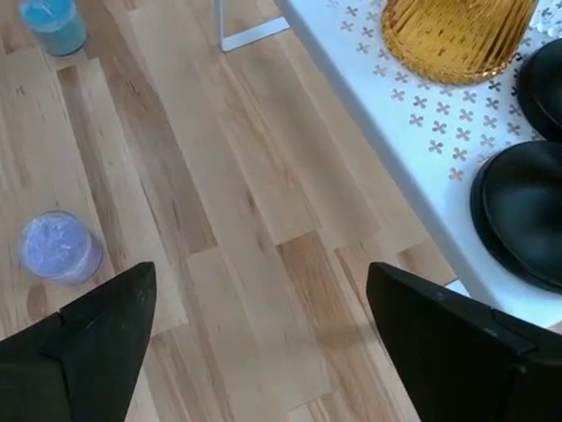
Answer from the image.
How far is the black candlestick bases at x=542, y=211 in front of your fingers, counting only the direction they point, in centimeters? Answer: ~5.0 cm.
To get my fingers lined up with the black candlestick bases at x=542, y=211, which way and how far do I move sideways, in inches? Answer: 4.6 in to the right.
